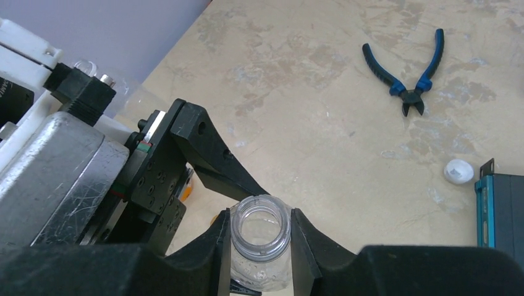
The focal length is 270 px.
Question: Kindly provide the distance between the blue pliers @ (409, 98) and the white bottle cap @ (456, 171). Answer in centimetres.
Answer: 12

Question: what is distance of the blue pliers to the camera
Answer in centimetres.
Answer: 39

